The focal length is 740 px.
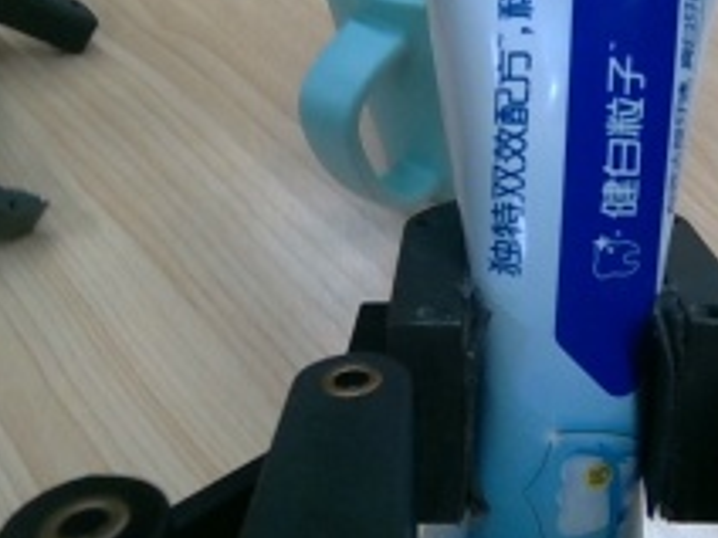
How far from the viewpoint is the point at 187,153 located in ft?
0.976

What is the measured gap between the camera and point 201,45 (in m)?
0.327

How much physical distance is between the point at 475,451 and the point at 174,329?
0.191 m

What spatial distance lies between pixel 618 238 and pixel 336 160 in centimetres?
13.0

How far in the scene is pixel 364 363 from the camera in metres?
0.074

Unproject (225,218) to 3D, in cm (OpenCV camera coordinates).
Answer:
(-4.7, -1.9, 27.9)

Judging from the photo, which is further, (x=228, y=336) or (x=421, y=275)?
(x=228, y=336)

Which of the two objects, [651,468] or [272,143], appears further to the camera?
[272,143]

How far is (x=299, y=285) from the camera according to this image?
0.259 m

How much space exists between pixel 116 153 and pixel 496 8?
0.259 meters

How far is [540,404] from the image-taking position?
0.078 meters

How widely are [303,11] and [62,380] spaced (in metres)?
0.179

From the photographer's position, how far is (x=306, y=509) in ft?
0.185

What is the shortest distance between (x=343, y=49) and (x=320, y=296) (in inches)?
3.81

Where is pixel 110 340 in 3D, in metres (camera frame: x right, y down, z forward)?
(-0.081, 0.023, 0.262)

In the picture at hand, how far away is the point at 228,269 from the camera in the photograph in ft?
0.878

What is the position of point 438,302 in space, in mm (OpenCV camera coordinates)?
(9, 4, 78)

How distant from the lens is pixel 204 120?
305 mm

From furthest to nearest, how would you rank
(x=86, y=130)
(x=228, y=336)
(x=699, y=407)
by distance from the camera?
(x=86, y=130) → (x=228, y=336) → (x=699, y=407)

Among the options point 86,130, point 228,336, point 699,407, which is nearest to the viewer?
point 699,407

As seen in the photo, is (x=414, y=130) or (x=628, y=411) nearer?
(x=628, y=411)

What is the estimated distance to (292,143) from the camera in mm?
291

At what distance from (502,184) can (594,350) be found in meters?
0.020
